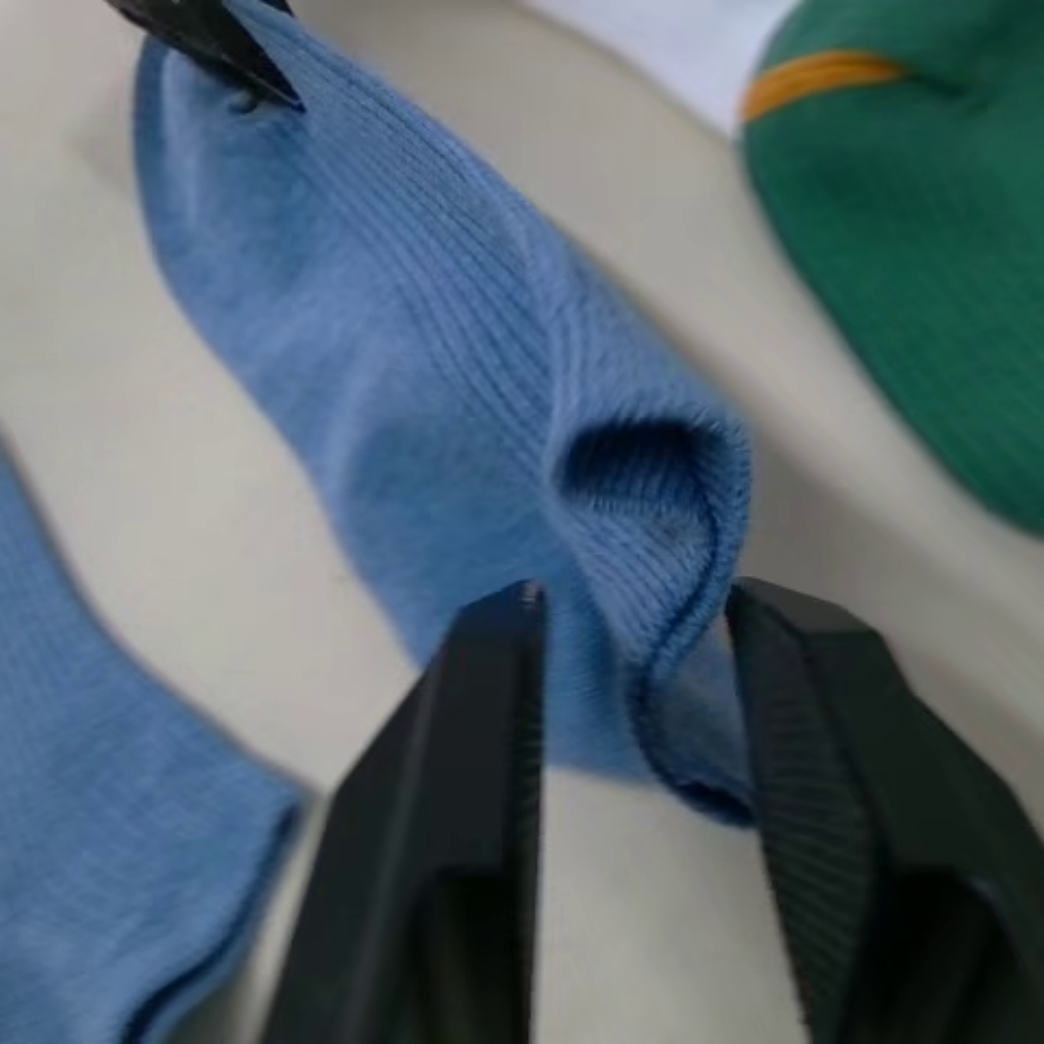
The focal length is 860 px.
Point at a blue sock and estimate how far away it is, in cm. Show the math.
Pixel: (494, 429)
Edge pixels: (338, 532), (602, 279)
Size in the image = √((602 - 338)² + (532 - 279)²) = 366 px
True size ≈ 6.5 cm
Distance = focal length × true size / size in the image = 860 × 6.5 / 366 = 15.3 cm
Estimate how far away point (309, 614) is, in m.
0.156
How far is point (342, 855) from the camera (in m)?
0.063
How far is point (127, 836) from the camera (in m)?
0.146
